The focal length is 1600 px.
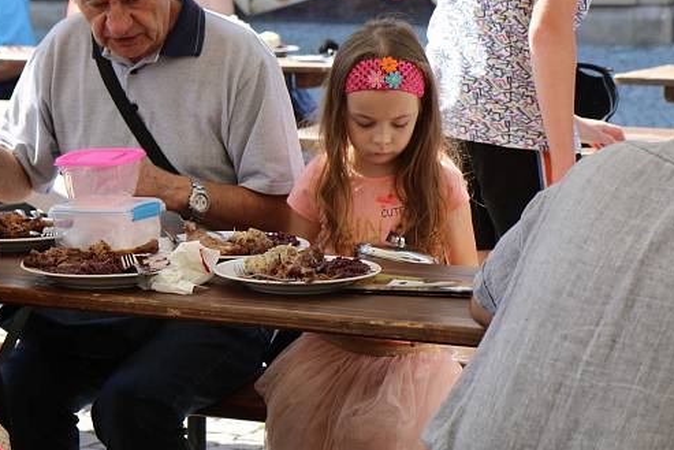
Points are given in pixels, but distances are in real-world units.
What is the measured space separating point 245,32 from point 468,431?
1820mm

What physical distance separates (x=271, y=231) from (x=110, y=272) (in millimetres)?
716

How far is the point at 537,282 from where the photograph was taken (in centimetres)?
248

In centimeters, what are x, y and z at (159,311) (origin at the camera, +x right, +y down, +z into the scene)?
(-35, 17, 318)

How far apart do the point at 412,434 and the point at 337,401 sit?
0.20 meters

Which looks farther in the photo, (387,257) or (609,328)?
(387,257)

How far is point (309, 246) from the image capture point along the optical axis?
349 cm

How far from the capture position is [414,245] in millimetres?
3765

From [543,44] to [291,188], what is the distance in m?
0.95

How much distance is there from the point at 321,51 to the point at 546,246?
6093 mm

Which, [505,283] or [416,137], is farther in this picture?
[416,137]

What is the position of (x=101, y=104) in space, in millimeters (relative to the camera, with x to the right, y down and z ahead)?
(-597, -306, 4058)

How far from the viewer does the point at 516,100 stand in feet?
15.7

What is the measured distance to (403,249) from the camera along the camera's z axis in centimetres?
371

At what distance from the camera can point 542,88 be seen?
4545mm

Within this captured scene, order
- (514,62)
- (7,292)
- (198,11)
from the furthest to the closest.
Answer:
(514,62) → (198,11) → (7,292)

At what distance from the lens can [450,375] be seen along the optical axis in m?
3.52

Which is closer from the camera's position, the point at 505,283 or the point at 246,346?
the point at 505,283

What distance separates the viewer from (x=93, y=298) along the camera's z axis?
323cm

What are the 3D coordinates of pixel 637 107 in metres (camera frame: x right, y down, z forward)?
(2.21, -0.86, 11.84)

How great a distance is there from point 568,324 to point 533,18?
226 centimetres

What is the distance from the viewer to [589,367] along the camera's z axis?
7.68 ft

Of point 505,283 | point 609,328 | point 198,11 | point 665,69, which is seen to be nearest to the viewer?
point 609,328
